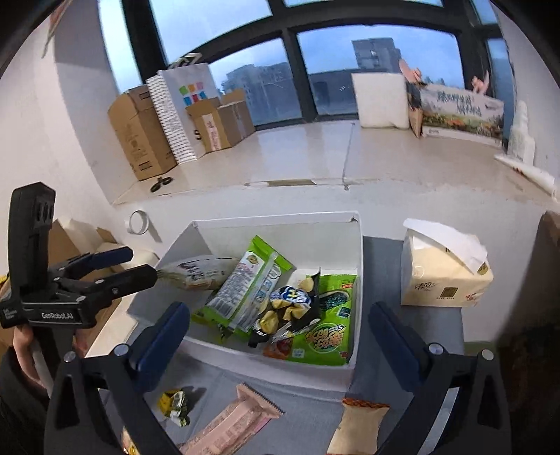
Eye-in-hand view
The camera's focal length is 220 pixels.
Between the pink wafer bar @ <235, 420> and point <401, 262>, what's the distance?
Options: 11.5 cm | 19.6 cm | 33.5 cm

33.5 cm

Between the pale packet @ <200, 271> and the long green packet @ <245, 284>, what's the distance?
Options: 2.2 cm | 11.5 cm | 6.6 cm | 3.8 cm

6.6 cm

Between point <452, 273> and the tissue pack @ <445, 277>, what's the distance?
Options: 5.5 cm | 2.6 cm | 1.2 cm

1.2 cm

Between point <119, 151> and the small yellow-wrapped sweet @ <173, 406>, what's the distance?
Options: 96.4 cm | 48.9 cm

96.4 cm

